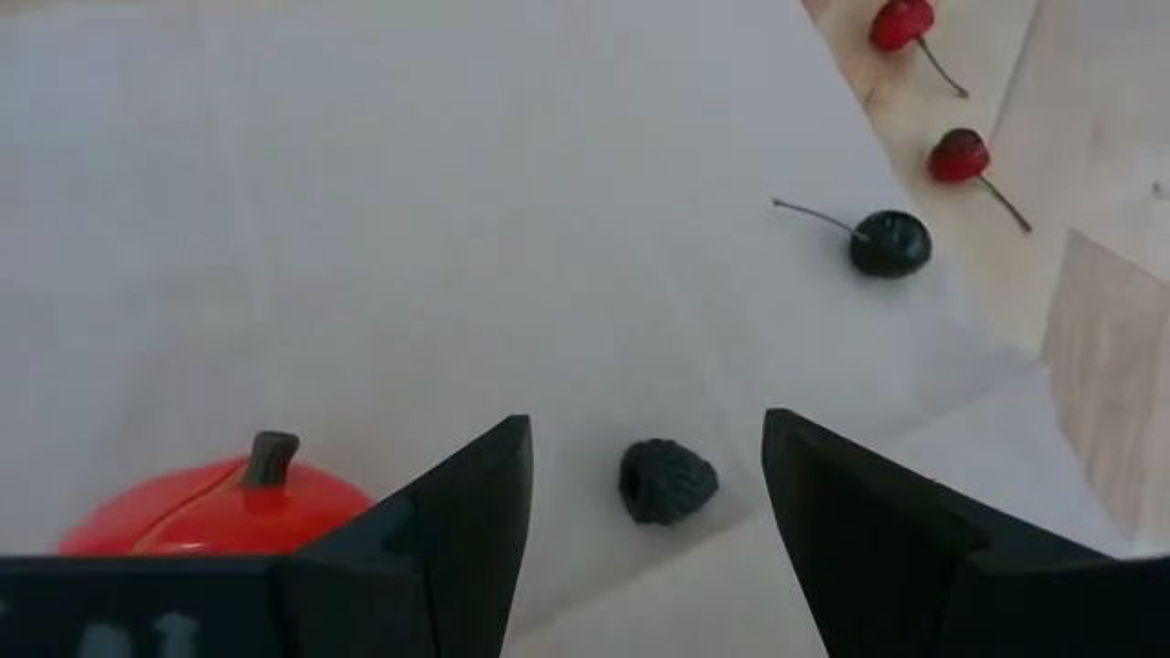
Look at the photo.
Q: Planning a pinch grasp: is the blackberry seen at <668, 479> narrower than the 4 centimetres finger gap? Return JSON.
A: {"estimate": true}
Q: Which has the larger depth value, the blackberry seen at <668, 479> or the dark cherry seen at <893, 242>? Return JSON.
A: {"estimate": "dark cherry"}
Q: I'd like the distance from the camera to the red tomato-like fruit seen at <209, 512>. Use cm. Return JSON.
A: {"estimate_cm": 11.4}
